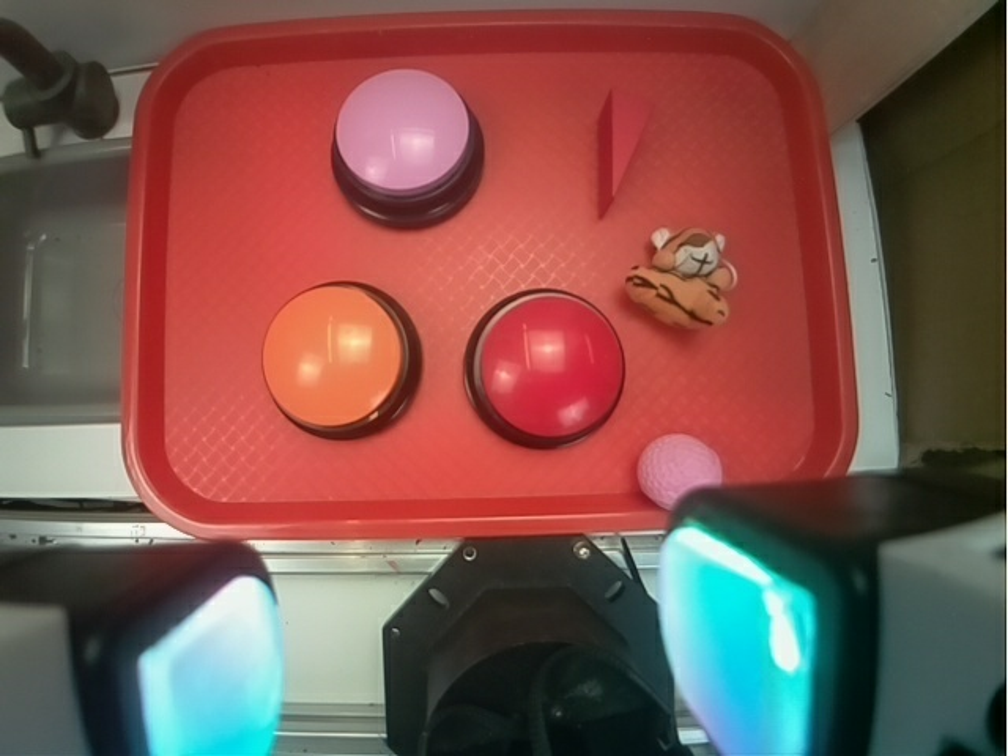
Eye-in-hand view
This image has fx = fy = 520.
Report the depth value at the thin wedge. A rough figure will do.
274 mm.

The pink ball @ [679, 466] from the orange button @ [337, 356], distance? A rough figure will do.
187 mm.

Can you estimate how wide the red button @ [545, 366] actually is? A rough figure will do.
83 mm.

